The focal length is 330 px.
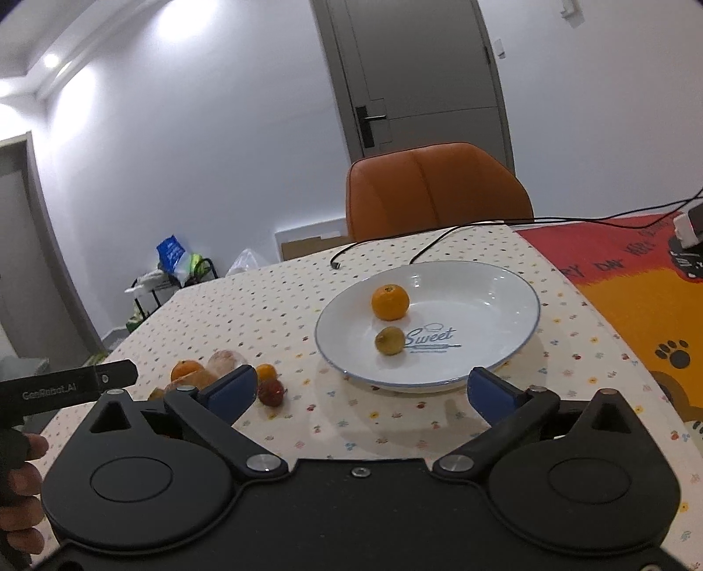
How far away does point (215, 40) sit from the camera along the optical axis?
1.354 m

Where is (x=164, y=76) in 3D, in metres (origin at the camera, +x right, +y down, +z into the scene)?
(-1.228, -1.335, 1.433)

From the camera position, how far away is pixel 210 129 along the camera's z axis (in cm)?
160.2

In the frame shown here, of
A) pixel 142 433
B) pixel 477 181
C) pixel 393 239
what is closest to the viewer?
pixel 142 433

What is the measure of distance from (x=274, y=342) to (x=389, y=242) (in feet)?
1.020

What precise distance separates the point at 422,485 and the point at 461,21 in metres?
2.012

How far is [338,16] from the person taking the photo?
1310 mm

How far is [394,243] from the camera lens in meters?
0.589

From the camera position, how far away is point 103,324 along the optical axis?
221.1 cm

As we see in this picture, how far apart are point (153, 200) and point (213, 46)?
1.056 m

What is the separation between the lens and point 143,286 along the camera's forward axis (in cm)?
180.7

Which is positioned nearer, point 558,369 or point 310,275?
point 558,369

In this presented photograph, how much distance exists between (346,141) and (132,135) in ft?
4.735

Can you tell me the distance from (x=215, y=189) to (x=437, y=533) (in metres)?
2.035

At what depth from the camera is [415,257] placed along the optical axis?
508 mm

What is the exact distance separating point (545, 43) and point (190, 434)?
146.3cm

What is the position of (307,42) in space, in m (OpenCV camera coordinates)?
(-0.291, -1.342, 1.385)

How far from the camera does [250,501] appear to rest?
0.148 ft

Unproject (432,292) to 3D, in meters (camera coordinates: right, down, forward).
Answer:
(0.080, 0.002, 0.366)

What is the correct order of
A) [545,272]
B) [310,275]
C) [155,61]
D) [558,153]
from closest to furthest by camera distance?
[545,272] → [310,275] → [558,153] → [155,61]

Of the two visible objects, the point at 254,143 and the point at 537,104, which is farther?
the point at 254,143

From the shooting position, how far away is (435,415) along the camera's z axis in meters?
0.228

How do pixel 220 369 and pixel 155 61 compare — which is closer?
pixel 220 369
